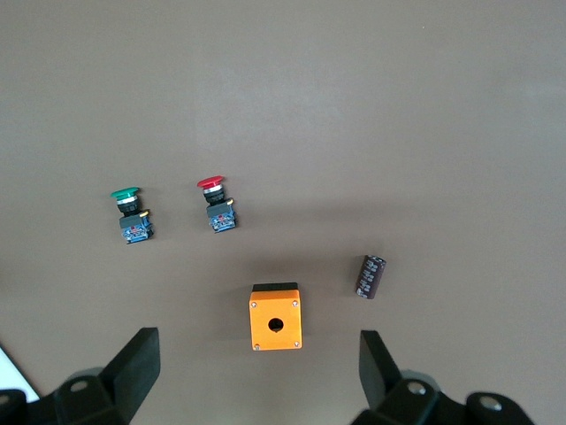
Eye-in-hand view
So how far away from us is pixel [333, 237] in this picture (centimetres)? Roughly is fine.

53cm.

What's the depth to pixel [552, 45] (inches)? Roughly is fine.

19in.

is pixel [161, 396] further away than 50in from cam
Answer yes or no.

No.

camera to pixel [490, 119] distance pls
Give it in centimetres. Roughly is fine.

50cm.

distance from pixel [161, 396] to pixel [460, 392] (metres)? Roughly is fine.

0.51m.

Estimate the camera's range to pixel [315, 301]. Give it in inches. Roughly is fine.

22in.

